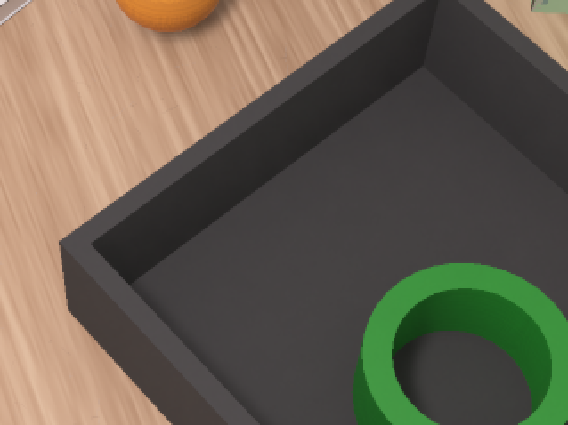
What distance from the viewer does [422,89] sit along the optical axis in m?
0.891

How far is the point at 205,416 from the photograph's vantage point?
0.728 meters

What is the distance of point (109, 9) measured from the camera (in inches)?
35.81

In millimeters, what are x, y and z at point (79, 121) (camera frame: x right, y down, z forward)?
(-114, -51, 870)

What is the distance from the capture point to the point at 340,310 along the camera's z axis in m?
0.819

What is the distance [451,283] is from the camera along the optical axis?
772 mm

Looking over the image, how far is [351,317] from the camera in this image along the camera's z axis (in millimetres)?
817

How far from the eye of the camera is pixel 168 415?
2.555ft

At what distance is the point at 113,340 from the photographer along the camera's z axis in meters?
0.777

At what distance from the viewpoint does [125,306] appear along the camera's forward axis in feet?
2.402
